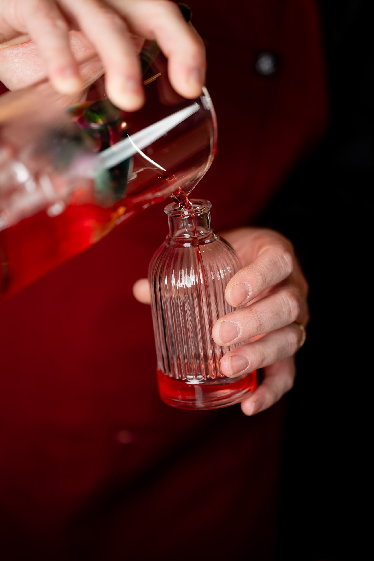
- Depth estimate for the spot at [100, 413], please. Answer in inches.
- 21.0 inches
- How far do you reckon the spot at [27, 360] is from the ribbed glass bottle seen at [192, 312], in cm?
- 17.4 centimetres
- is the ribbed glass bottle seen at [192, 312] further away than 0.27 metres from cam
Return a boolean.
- true
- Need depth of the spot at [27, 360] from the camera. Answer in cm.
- 51.3 centimetres
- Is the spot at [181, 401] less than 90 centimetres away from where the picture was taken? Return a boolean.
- true
